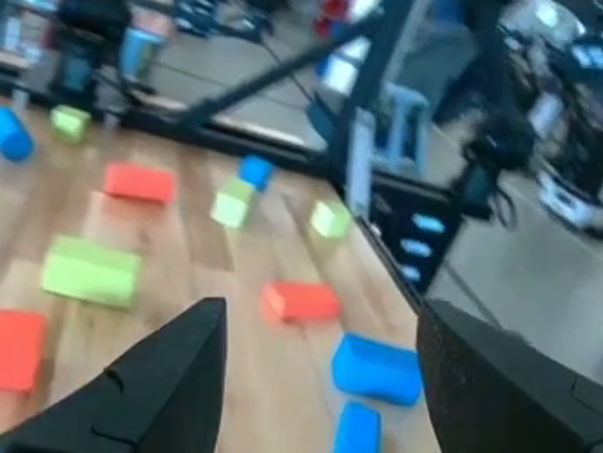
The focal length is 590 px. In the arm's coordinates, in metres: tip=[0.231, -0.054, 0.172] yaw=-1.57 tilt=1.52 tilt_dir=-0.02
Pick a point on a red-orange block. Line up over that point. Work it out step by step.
Red-orange block: at (8, 348)
Spot straight below the gripper: below the image
Error right in the image: about -0.106 m
Error up in the image: about 0.167 m
Image right, in the arm's axes = (cos(yaw), sin(yaw)) = (cos(-1.57), sin(-1.57)) = (0.001, -1.000)
Image up, in the arm's axes = (-sin(yaw), cos(yaw)) = (1.000, 0.001)
Move = error right * image right + error up * image up = -0.106 * (0.001, -1.000) + 0.167 * (1.000, 0.001) = (0.167, 0.106) m
New position = tip + move = (0.231, -0.054) + (0.167, 0.106) = (0.398, 0.052) m
Length of the move = sqrt(0.167^2 + 0.106^2) = 0.198 m
Lined up before moving (within 0.02 m)? 0.198 >= 0.02, so no
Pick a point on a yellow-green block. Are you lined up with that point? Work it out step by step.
Yellow-green block: at (87, 269)
Spot straight below the gripper: below the image
Error right in the image: about -0.093 m
Error up in the image: about 0.266 m
Image right, in the arm's axes = (cos(yaw), sin(yaw)) = (cos(-1.57), sin(-1.57)) = (0.001, -1.000)
Image up, in the arm's axes = (-sin(yaw), cos(yaw)) = (1.000, 0.001)
Move = error right * image right + error up * image up = -0.093 * (0.001, -1.000) + 0.266 * (1.000, 0.001) = (0.266, 0.093) m
New position = tip + move = (0.231, -0.054) + (0.266, 0.093) = (0.497, 0.039) m
Length of the move = sqrt(0.266^2 + 0.093^2) = 0.282 m
Lined up (within 0.02 m)? 0.282 >= 0.02, so no
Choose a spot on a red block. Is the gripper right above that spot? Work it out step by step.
Red block: at (297, 301)
Spot straight below the gripper: below the image
Error right in the image: about 0.067 m
Error up in the image: about 0.331 m
Image right, in the arm's axes = (cos(yaw), sin(yaw)) = (cos(-1.57), sin(-1.57)) = (0.001, -1.000)
Image up, in the arm's axes = (-sin(yaw), cos(yaw)) = (1.000, 0.001)
Move = error right * image right + error up * image up = 0.067 * (0.001, -1.000) + 0.331 * (1.000, 0.001) = (0.331, -0.067) m
New position = tip + move = (0.231, -0.054) + (0.331, -0.067) = (0.562, -0.121) m
Length of the move = sqrt(0.331^2 + (-0.067)^2) = 0.338 m
Lined up (within 0.02 m)? 0.338 >= 0.02, so no
